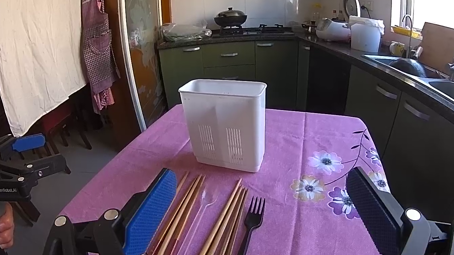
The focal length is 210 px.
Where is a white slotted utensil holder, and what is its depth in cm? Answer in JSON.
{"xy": [224, 123], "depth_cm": 33.7}
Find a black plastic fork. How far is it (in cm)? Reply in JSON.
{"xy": [245, 242], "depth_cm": 24.6}
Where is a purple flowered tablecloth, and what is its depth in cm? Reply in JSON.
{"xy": [304, 245], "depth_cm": 24.0}
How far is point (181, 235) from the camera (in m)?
0.25
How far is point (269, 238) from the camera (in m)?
0.25
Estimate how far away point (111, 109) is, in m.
1.29
